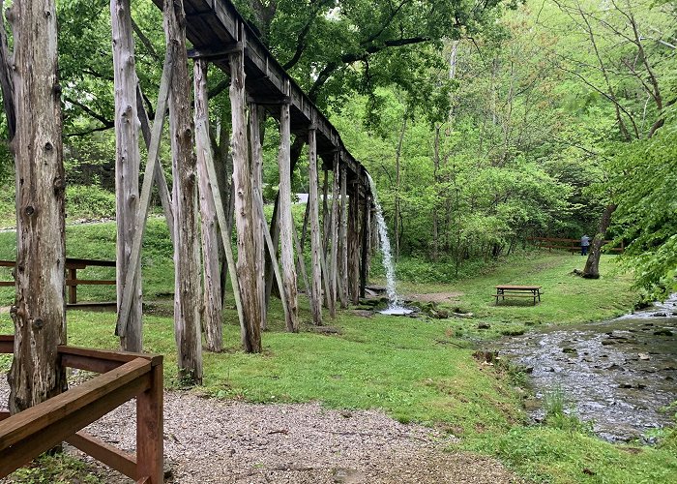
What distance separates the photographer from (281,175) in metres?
8.87

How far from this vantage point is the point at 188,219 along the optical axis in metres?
5.11

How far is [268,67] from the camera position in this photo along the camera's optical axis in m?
7.75

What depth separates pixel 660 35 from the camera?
15.6 meters

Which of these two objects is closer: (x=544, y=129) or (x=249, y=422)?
(x=249, y=422)

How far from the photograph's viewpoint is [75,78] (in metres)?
10.5

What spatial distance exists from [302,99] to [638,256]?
6735 mm

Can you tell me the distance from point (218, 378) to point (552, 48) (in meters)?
22.5

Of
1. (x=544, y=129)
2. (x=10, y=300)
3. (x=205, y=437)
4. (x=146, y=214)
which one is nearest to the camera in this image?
(x=205, y=437)

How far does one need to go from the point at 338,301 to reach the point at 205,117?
964 cm

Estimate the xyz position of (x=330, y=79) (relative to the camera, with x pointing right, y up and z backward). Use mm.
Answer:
(-241, 4755, -13617)

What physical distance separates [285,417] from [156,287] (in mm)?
10116

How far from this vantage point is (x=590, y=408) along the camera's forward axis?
658 centimetres

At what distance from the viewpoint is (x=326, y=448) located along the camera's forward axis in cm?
385

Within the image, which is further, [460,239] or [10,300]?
[460,239]

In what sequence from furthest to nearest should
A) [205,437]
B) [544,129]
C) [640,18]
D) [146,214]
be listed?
[544,129]
[640,18]
[146,214]
[205,437]

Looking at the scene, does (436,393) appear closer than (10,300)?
Yes

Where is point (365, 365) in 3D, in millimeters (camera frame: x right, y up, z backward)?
(387, -1794, -6750)

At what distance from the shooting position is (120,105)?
4465 mm

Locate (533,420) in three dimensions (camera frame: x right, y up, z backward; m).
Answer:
(2.45, -2.24, -5.82)

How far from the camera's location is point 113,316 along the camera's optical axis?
8516 millimetres

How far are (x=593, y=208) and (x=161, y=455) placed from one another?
113ft

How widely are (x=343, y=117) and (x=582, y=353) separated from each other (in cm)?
1531
